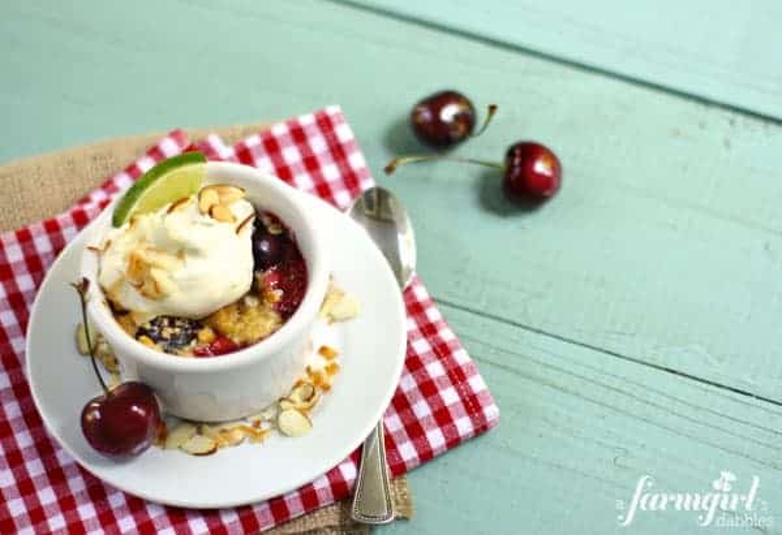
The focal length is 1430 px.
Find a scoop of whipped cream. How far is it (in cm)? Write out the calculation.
Position in the image: (179, 260)
Endpoints: (98, 277), (252, 247)
Span in the image = sqrt((252 - 98)**2 + (277 - 247)**2) = 157 px
Actual span ~ 5.5 cm
Distance from the camera = focal length * actual span / span in the image = 1430 * 5.5 / 157 = 50.1 cm
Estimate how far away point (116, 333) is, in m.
0.495
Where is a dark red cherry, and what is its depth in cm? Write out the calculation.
Position in the image: (117, 406)
Endpoints: (77, 283), (133, 454)
Span in the image = sqrt((133 - 77)**2 + (454 - 283)**2) = 180 px
Actual span ~ 6.5 cm
Distance from the camera = focal length * actual span / span in the image = 1430 * 6.5 / 180 = 51.6 cm
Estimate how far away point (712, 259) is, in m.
0.630
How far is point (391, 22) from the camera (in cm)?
68.3
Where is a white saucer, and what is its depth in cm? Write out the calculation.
Position in the image: (246, 460)
Endpoints: (43, 418), (403, 358)
Span in the image = sqrt((403 - 43)**2 + (418 - 358)**2) = 365 px
Actual span ~ 13.8 cm
Distance from the camera = focal length * actual span / span in the image = 1430 * 13.8 / 365 = 54.1 cm
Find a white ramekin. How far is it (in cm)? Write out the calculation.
Position in the image: (245, 365)
Endpoints: (167, 411), (300, 195)
Span in the image = sqrt((300 - 167)**2 + (411 - 195)**2) = 254 px
Actual span ~ 9.1 cm
Distance from the camera = focal length * actual span / span in the image = 1430 * 9.1 / 254 = 51.2 cm
